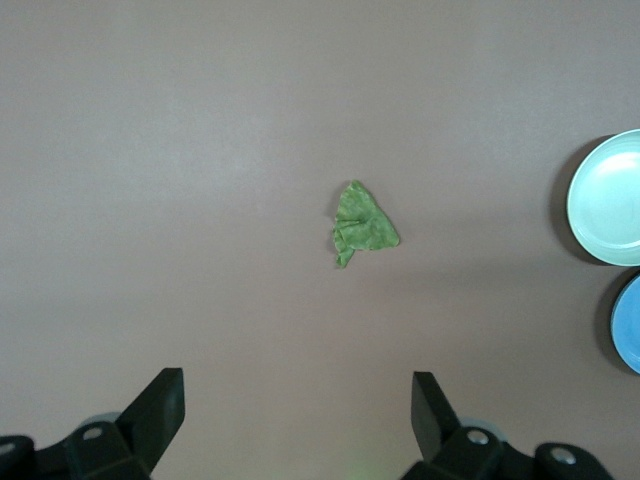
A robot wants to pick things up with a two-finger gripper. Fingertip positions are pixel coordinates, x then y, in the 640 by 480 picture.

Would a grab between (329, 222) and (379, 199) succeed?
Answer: Yes

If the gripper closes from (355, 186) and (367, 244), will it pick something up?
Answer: No

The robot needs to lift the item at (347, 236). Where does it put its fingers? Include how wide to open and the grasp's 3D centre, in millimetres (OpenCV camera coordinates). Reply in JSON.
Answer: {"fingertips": [[331, 218], [391, 213]], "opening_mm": 90, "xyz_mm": [58, -43, 589]}

